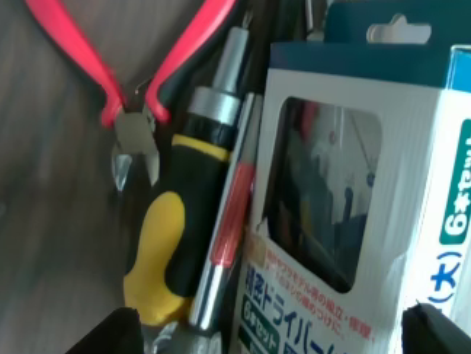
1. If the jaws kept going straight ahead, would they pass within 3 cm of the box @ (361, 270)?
Yes.
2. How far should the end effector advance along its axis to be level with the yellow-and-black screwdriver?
5.3 cm.
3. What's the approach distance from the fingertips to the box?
1.8 cm.
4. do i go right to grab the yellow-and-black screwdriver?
No.
